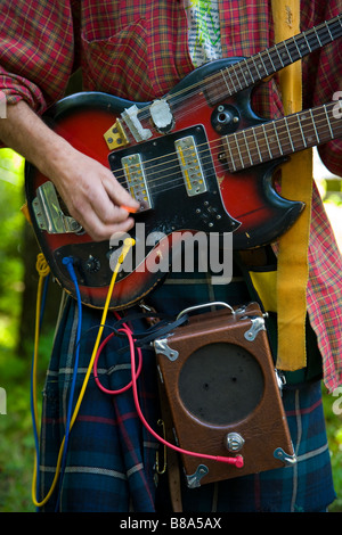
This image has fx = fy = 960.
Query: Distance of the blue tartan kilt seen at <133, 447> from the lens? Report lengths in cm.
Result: 151 centimetres
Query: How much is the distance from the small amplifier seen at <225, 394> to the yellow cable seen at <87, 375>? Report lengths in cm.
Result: 22 centimetres
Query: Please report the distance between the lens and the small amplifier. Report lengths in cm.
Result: 146 centimetres
